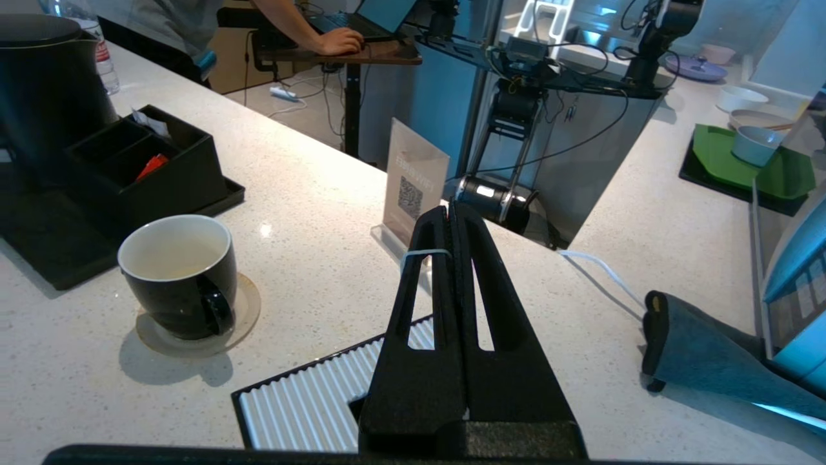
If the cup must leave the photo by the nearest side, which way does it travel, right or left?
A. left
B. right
A.
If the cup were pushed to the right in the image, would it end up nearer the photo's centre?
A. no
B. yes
B.
